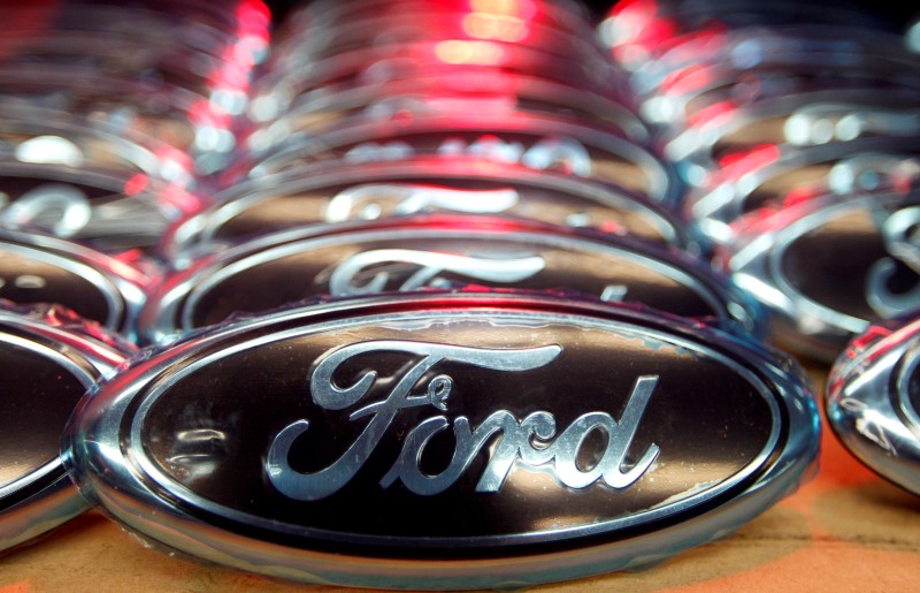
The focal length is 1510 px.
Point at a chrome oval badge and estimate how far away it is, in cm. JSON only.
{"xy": [434, 267], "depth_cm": 56.2}
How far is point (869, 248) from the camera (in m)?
0.612
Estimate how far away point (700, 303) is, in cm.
55.9
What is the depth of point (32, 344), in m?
0.511
